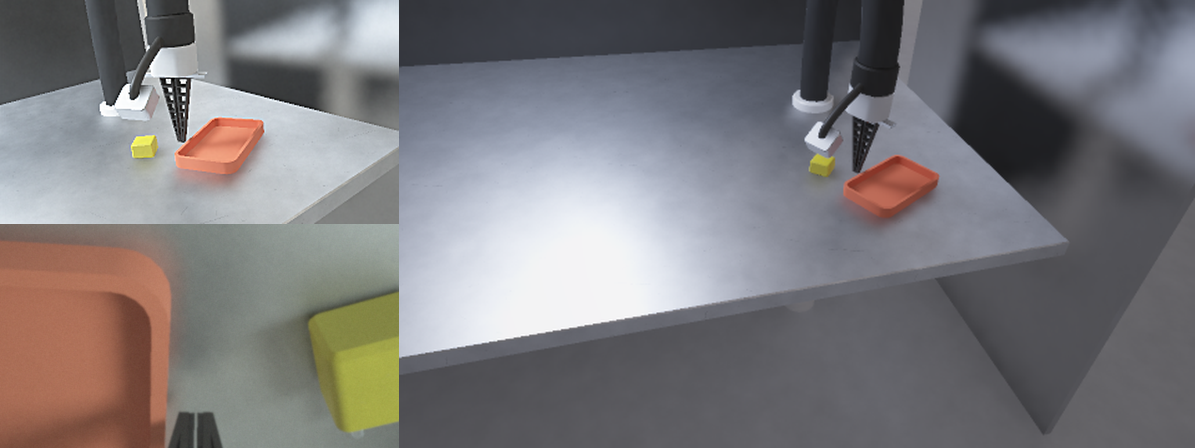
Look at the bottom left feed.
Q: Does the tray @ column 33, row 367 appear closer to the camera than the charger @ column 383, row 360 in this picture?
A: No.
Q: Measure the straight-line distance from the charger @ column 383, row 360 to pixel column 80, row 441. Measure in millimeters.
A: 118 mm.
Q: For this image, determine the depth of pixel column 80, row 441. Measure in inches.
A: 6.4 in.
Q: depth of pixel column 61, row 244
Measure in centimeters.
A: 11.8 cm.
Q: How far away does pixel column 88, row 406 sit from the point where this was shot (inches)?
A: 6.0 in.
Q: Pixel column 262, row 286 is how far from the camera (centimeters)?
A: 12.8 cm.
